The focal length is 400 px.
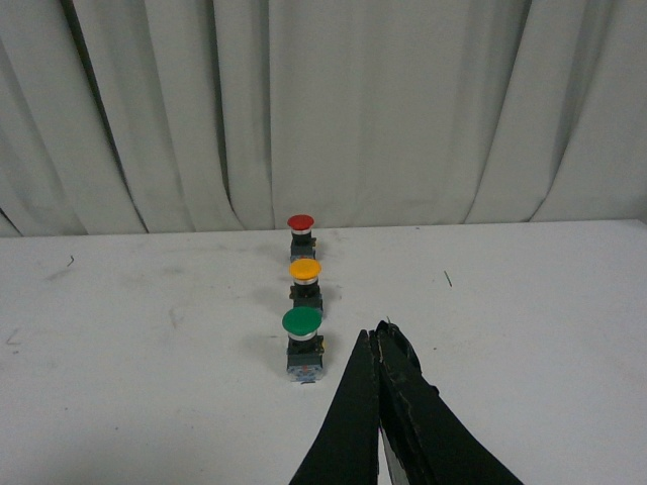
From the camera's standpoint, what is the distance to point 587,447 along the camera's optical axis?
35.3 cm

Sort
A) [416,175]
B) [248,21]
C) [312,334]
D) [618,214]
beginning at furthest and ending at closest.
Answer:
1. [618,214]
2. [416,175]
3. [248,21]
4. [312,334]

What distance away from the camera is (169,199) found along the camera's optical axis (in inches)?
26.75

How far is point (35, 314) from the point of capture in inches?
21.27

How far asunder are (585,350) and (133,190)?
682 millimetres

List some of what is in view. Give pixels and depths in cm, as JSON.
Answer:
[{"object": "yellow button", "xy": [305, 275], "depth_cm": 46.5}]

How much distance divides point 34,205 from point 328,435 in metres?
0.82

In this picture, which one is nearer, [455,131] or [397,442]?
[397,442]

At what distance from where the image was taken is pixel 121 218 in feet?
2.32

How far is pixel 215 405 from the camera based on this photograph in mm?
405

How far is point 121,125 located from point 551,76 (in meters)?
0.62

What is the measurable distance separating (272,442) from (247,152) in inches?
16.59

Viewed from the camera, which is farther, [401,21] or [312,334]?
[401,21]

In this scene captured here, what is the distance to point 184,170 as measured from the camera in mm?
637

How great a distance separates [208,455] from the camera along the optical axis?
35.9 cm

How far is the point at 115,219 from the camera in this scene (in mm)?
708

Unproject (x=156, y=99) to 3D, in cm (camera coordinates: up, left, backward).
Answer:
(21.7, 24.6, -58.5)

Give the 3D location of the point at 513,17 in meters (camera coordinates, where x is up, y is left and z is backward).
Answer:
(0.304, -0.249, -0.526)
